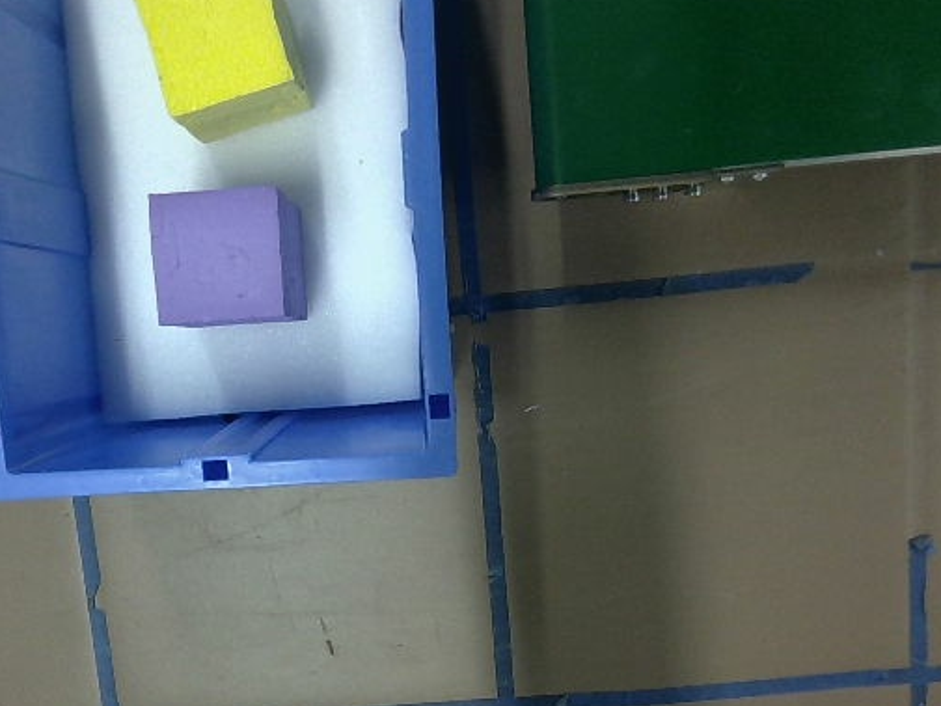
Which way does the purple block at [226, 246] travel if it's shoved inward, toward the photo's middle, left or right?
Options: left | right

right

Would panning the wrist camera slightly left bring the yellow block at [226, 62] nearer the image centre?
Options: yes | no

yes

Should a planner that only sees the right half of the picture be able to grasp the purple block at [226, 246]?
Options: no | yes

no

